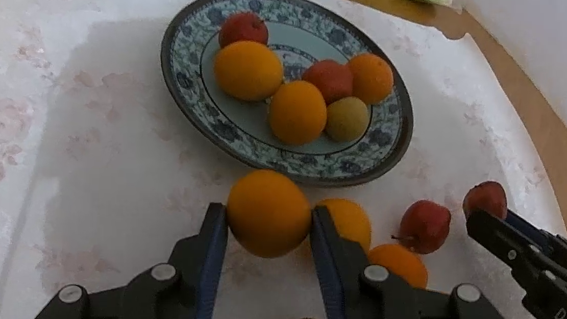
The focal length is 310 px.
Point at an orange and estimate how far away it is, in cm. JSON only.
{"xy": [268, 211], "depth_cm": 10.9}
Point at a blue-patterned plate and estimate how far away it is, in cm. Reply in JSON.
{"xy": [305, 33], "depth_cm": 24.7}
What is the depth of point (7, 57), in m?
0.15
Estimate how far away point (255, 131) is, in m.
0.17
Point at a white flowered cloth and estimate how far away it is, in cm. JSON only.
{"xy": [39, 158], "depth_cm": 12.9}
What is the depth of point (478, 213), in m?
0.15
